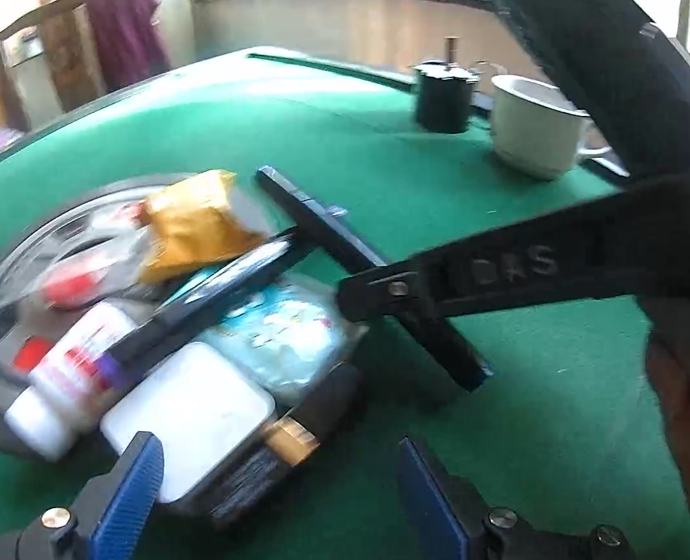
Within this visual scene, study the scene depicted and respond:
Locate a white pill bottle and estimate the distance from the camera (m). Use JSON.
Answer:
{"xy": [63, 385], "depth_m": 0.112}

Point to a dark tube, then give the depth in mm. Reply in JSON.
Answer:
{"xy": [277, 457], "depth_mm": 114}

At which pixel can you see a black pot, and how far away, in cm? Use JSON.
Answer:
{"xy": [442, 96], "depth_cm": 32.3}

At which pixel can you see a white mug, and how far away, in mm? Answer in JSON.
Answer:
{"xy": [536, 127], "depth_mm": 258}

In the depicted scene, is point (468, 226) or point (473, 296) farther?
point (468, 226)

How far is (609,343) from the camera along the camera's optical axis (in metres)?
0.173

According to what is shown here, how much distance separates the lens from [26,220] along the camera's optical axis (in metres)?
0.251

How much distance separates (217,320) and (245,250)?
46 millimetres

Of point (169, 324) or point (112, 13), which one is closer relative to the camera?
point (169, 324)

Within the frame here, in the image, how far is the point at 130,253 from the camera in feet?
0.592

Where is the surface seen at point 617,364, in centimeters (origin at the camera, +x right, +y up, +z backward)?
(14.0, -3.6, -16.4)

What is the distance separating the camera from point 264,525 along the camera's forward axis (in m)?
0.113

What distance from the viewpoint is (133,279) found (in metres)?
0.180

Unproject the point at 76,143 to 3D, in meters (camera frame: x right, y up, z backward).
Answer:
(-0.298, 0.170, -0.364)

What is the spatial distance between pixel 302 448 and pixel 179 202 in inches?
5.62

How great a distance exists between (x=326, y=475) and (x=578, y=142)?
289 millimetres

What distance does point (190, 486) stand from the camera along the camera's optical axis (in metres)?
0.100

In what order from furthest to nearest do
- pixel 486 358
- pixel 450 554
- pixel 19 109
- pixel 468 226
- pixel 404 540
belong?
pixel 19 109 → pixel 468 226 → pixel 486 358 → pixel 404 540 → pixel 450 554

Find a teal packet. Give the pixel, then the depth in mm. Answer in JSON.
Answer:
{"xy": [284, 334], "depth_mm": 149}

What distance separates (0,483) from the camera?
0.106 m

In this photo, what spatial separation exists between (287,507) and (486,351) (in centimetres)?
10.6

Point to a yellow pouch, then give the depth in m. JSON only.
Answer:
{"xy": [200, 223], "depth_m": 0.181}

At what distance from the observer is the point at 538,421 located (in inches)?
5.63
